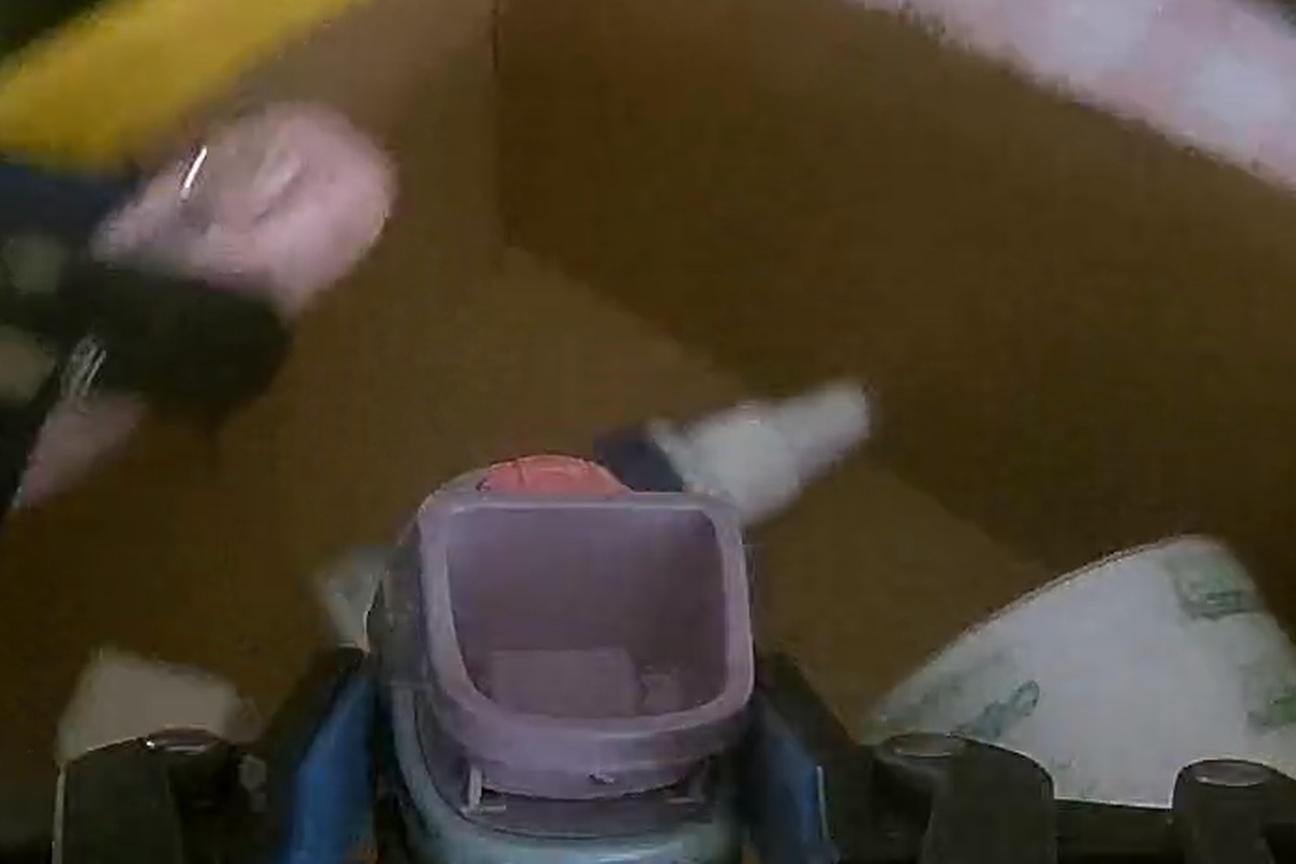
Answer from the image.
object width the small purple open-topped container	3.0cm.
